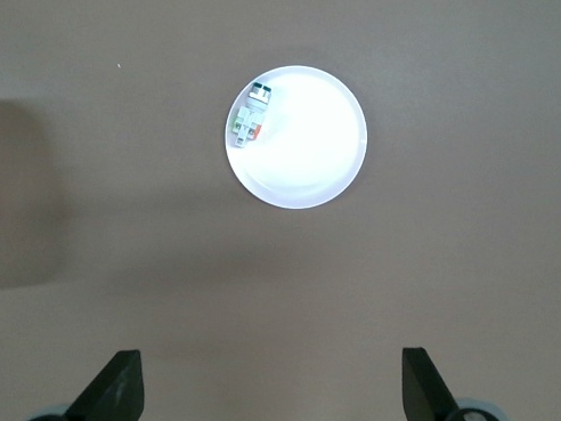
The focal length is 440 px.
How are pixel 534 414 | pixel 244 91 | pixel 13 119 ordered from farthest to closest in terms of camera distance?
1. pixel 534 414
2. pixel 13 119
3. pixel 244 91

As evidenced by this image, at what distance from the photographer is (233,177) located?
0.60 metres

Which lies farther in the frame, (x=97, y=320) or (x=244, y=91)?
(x=97, y=320)

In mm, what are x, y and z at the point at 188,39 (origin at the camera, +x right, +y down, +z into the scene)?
(-119, -224, 574)

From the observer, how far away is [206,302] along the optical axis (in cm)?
63.8

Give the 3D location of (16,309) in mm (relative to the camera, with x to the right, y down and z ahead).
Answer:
(-379, 142, 654)

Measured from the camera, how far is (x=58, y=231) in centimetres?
62.9

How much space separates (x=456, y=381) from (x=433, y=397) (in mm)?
605

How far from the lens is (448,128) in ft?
1.90

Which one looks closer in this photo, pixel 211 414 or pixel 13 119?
pixel 13 119

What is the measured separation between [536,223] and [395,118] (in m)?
0.25

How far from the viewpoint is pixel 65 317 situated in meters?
0.65

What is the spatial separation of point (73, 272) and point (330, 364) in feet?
1.28

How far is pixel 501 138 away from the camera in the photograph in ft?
1.89

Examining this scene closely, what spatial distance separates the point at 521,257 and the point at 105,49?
0.63 metres

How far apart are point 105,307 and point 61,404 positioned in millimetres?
170

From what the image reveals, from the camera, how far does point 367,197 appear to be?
23.64 inches

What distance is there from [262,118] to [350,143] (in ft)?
0.40

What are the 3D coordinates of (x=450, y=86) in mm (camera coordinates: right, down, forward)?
(226, -165, 568)

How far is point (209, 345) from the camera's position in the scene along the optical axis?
65.0 cm

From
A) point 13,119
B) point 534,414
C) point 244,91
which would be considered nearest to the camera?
point 244,91

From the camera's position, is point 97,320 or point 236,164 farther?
point 97,320

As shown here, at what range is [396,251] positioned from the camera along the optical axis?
0.61m
